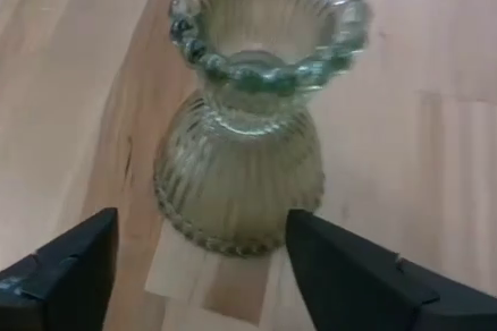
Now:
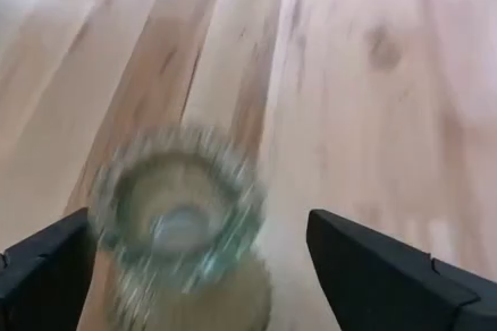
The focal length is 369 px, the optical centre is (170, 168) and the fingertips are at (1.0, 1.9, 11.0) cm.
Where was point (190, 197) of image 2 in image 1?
[268, 47]
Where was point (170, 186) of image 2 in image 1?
[247, 29]
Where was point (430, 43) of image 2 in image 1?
out of view
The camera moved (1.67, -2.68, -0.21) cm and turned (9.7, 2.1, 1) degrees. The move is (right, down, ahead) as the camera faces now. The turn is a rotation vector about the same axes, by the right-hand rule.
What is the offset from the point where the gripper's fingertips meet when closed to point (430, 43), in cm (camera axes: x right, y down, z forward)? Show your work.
Match in image 1: out of view, so can't triangulate
Estimated depth: about 22.5 cm
Right of the camera: about 16.1 cm
Down from the camera: about -7.8 cm
From the fingertips = (right, down, depth) - fingertips = (16.1, -7.8, 22.5) - (1.0, 1.9, 11.0) = (15.1, -9.7, 11.5) cm
Between the fingers? no
